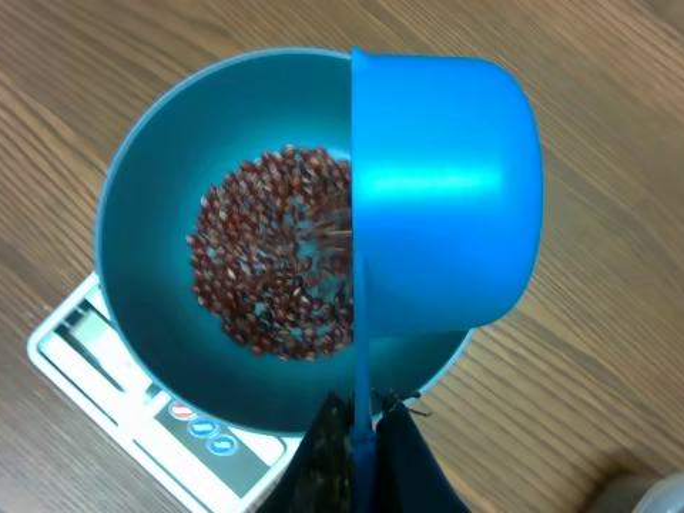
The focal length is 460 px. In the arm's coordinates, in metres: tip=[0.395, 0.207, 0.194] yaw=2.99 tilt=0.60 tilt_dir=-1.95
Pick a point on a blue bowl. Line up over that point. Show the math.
Blue bowl: pixel (264, 100)
Going straight down, the gripper lands at: (332, 365)
Offset right in the image ~ -0.038 m
Offset up in the image ~ 0.130 m
Image right, in the arm's axes = (cos(yaw), sin(yaw)) = (cos(2.99), sin(2.99)) = (-0.989, 0.151)
Image up, in the arm's axes = (-sin(yaw), cos(yaw)) = (-0.151, -0.989)
Move = offset right * image right + offset up * image up = -0.038 * (-0.989, 0.151) + 0.130 * (-0.151, -0.989) = (0.018, -0.134) m
Goal = tip + move = (0.395, 0.207) + (0.018, -0.134) = (0.413, 0.073) m
Distance to move = sqrt(0.018**2 + (-0.134)**2) = 0.135 m
Lined up already (within 0.02 m)? 0.135 >= 0.02, so no
